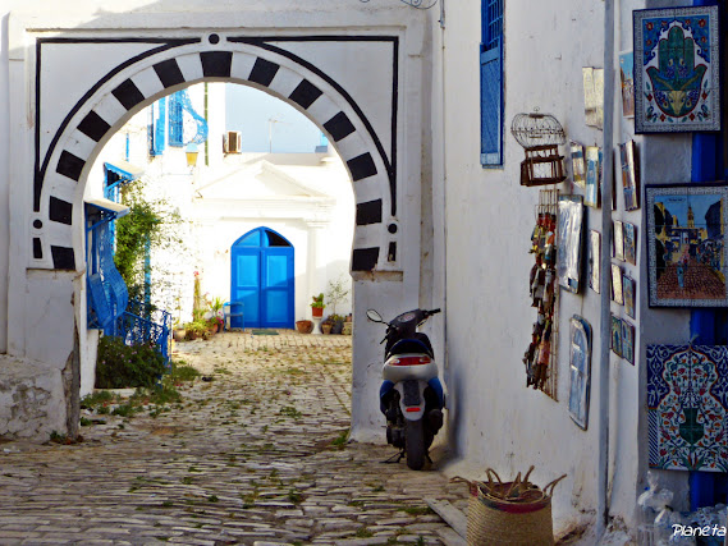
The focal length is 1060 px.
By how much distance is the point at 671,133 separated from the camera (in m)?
3.91

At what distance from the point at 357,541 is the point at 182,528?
909 mm

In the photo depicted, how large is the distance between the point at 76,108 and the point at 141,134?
7682 millimetres

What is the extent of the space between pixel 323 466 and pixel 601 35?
4426mm

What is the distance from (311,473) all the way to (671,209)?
4263mm

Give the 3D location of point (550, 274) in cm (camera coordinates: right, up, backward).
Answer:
(93, -1, -527)

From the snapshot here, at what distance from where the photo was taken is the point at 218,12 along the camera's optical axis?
9079mm

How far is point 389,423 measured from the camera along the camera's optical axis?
8.12 meters

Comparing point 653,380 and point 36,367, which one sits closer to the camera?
point 653,380

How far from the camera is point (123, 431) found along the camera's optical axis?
975 centimetres

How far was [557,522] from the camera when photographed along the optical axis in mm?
4993

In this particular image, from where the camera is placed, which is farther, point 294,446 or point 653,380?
point 294,446

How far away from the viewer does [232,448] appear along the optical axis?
8764 millimetres

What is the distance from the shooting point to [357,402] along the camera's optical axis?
9.11 m

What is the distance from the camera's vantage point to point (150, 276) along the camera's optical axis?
16528 millimetres

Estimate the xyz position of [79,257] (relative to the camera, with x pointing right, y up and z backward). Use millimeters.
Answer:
(-2454, 133, -9219)

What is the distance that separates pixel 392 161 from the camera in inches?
361

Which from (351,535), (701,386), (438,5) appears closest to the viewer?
(701,386)

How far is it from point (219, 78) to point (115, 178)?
5.79m

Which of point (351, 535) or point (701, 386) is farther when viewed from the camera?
point (351, 535)

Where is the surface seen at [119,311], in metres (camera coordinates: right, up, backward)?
(-3.04, -0.48, -13.26)

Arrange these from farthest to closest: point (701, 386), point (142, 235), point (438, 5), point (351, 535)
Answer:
point (142, 235), point (438, 5), point (351, 535), point (701, 386)

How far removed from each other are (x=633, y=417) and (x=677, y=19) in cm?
149
